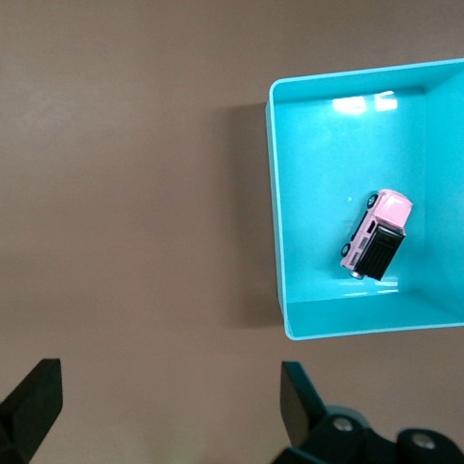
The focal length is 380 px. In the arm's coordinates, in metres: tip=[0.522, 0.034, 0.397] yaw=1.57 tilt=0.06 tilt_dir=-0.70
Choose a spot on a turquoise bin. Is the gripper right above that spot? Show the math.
Turquoise bin: pixel (276, 221)
Spot straight below the gripper: (200, 229)
Offset right in the image: about 0.096 m
Offset up in the image: about 0.023 m
Image right, in the arm's axes = (cos(yaw), sin(yaw)) = (cos(1.57), sin(1.57)) = (0.001, 1.000)
Image up, in the arm's axes = (-sin(yaw), cos(yaw)) = (-1.000, 0.001)
Move = offset right * image right + offset up * image up = 0.096 * (0.001, 1.000) + 0.023 * (-1.000, 0.001) = (-0.023, 0.096) m
Target = tip + move = (0.522, 0.034) + (-0.023, 0.096) = (0.499, 0.130) m
Distance to move = sqrt((-0.023)^2 + 0.096^2) = 0.099 m
Lined up (within 0.02 m)? 0.099 >= 0.02, so no
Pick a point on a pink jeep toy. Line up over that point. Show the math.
Pink jeep toy: pixel (378, 236)
Spot straight below the gripper: (200, 229)
Offset right in the image: about 0.240 m
Offset up in the image: about -0.005 m
Image right, in the arm's axes = (cos(yaw), sin(yaw)) = (cos(1.57), sin(1.57)) = (0.001, 1.000)
Image up, in the arm's axes = (-sin(yaw), cos(yaw)) = (-1.000, 0.001)
Move = offset right * image right + offset up * image up = 0.240 * (0.001, 1.000) + (-0.005) * (-1.000, 0.001) = (0.005, 0.240) m
Target = tip + move = (0.522, 0.034) + (0.005, 0.240) = (0.527, 0.274) m
Distance to move = sqrt(0.005^2 + 0.240^2) = 0.240 m
Lined up to begin with (within 0.02 m)? 0.240 >= 0.02, so no
